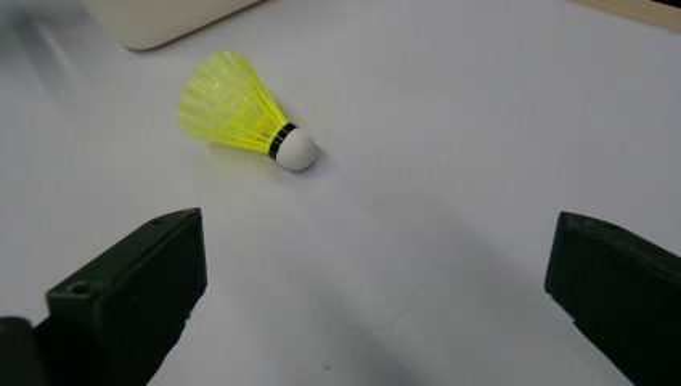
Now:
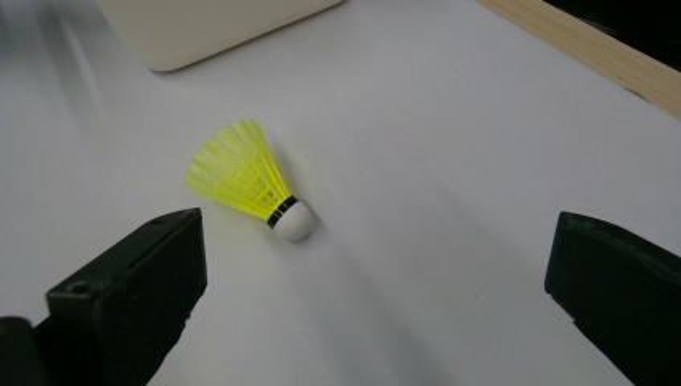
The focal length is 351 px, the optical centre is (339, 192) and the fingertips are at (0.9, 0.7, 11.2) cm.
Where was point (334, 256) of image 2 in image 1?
[340, 186]
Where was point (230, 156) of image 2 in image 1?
[223, 82]
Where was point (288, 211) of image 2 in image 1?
[288, 137]
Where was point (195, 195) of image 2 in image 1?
[189, 137]
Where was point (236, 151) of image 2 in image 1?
[229, 77]
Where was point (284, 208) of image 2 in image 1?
[284, 133]
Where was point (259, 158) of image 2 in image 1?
[253, 85]
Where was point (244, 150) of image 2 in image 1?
[237, 76]
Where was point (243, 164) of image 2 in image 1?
[237, 91]
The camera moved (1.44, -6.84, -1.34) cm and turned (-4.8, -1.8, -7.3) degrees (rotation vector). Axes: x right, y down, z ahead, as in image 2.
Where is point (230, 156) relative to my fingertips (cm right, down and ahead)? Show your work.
In image 1: (223, 82)
Lens distortion: small
With the camera's turn undone = (223, 82) rotated by (4.8, 1.8, 7.3) degrees = (249, 36)
Shift in y = 36 − 156 = -120 px
Pixels from centre = 36 − 192 = -156 px
Depth = (focal length × move down − pixels from centre × move ahead) / shift = (351 × (-6.84) − (-156) × (-1.34)) / (-120) = (-2400.84 − 209.04) / (-120) = -2609.88 / (-120) = 21.7 cm
Right of the camera = (x − centre x) × depth / focal length = (230 − 339) × 21.7 / 351 = -6.7 cm
Down from the camera = (y − centre y) × depth / focal length = (156 − 192) × 21.7 / 351 = -2.2 cm
Offset = (right, down, depth) − fingertips = (-6.7, -2.2, 21.7) − (0.9, 0.7, 11.2) = (-7.6, -2.9, 10.5) cm
Between the fingers? no
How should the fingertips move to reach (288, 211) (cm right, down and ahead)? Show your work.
In image 1: (288, 137)
Lens distortion: small
With the camera's turn undone = (288, 137) rotated by (4.8, 1.8, 7.3) degrees = (308, 101)
Shift in y = 101 − 211 = -110 px
Pixels from centre = 101 − 192 = -91 px
Depth = (focal length × move down − pixels from centre × move ahead) / shift = (351 × (-6.84) − (-91) × (-1.34)) / (-110) = (-2400.84 − 121.94) / (-110) = -2522.78 / (-110) = 22.9 cm
Right of the camera = (x − centre x) × depth / focal length = (288 − 339) × 22.9 / 351 = -3.3 cm
Down from the camera = (y − centre y) × depth / focal length = (211 − 192) × 22.9 / 351 = 1.2 cm
Offset = (right, down, depth) − fingertips = (-3.3, 1.2, 22.9) − (0.9, 0.7, 11.2) = (-4.2, 0.5, 11.7) cm
Between the fingers? no
